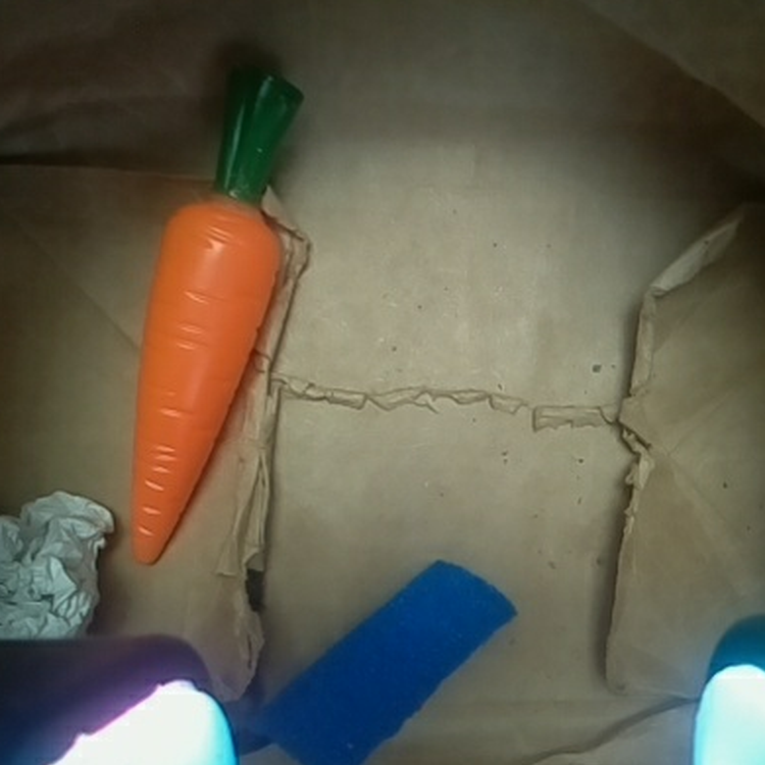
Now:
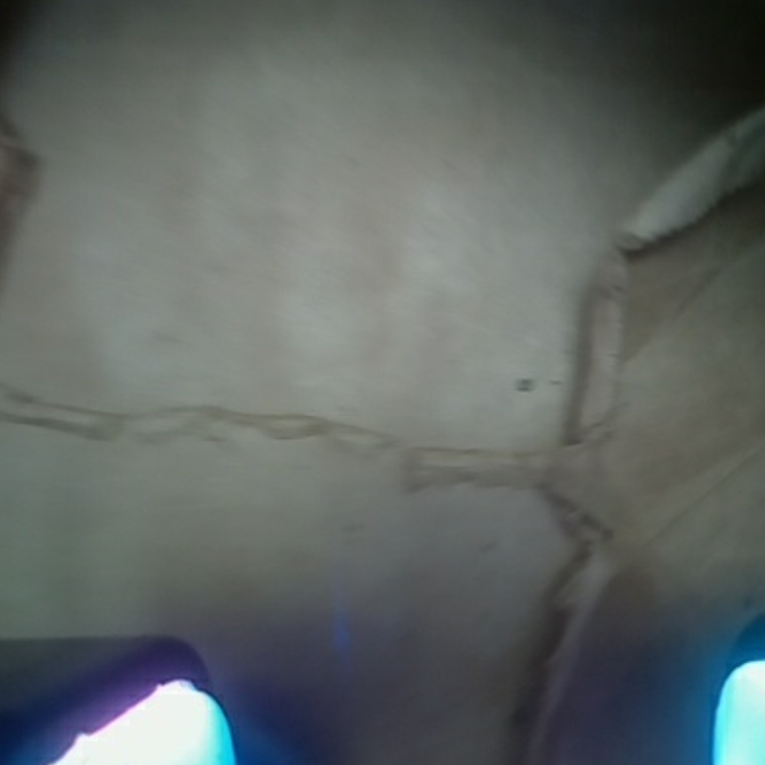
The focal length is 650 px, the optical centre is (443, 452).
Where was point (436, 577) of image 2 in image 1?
[552, 479]
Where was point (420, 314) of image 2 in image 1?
[538, 331]
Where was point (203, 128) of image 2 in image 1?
[411, 228]
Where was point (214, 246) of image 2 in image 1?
[421, 295]
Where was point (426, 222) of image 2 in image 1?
[539, 279]
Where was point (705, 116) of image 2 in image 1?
[688, 216]
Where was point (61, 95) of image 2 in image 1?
[325, 207]
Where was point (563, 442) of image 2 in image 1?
[622, 397]
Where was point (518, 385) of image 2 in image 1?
[593, 368]
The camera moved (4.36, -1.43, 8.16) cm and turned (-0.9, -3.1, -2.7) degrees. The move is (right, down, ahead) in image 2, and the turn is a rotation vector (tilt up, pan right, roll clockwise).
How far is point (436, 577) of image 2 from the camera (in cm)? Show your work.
Match in image 1: (552, 479)
Lens distortion: small
With the camera's turn undone = (552, 479) rotated by (0.9, 3.1, 2.7) degrees = (587, 475)
Shift in x = 587 - 436 = 151 px
Pixels from centre = 587 - 443 = 144 px
Depth = (focal length * move right - pixels from centre * move ahead) / shift = (650 * 4.36 - 144 * 8.16) / 151 = (2834 - 1175.04) / 151 = 1658.96 / 151 = 11.0 cm
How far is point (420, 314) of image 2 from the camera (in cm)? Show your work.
Match in image 1: (538, 331)
Lens distortion: small
With the camera's turn undone = (538, 331) rotated by (0.9, 3.1, 2.7) degrees = (581, 325)
Shift in x = 581 - 420 = 161 px
Pixels from centre = 581 - 443 = 138 px
Depth = (focal length * move right - pixels from centre * move ahead) / shift = (650 * 4.36 - 138 * 8.16) / 161 = (2834 - 1126.08) / 161 = 1707.92 / 161 = 10.6 cm
